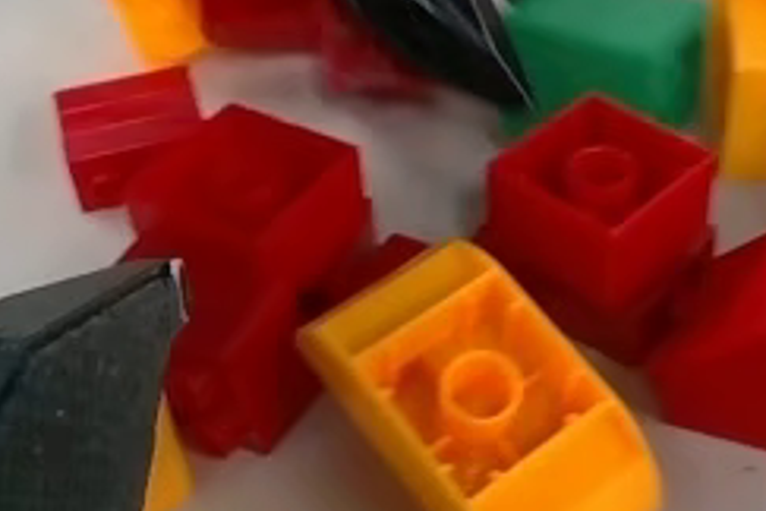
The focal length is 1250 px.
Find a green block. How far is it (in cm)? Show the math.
Position in the image: (591, 33)
Edges: (514, 44), (700, 50)
Size in pixels = √((700 - 514)² + (50 - 44)²) = 186 px
Actual size ≈ 4.1 cm
Depth = focal length × actual size / size in pixels = 1250 × 4.1 / 186 = 27.6 cm
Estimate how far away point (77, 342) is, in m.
0.081
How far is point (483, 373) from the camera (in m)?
0.202
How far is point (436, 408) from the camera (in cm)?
20.2
